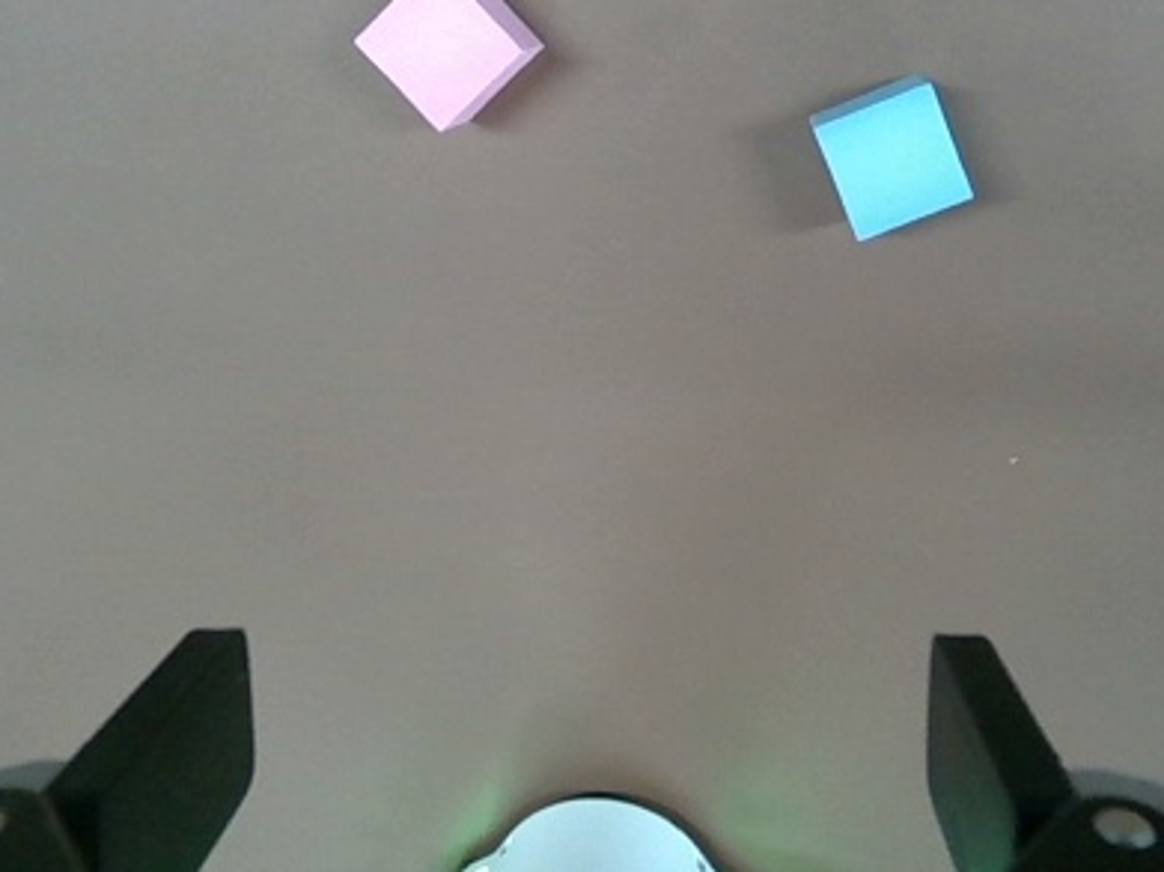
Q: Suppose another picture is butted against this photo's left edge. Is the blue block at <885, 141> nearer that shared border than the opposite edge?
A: no
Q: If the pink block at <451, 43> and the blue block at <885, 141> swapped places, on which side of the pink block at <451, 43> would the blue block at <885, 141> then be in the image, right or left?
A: left
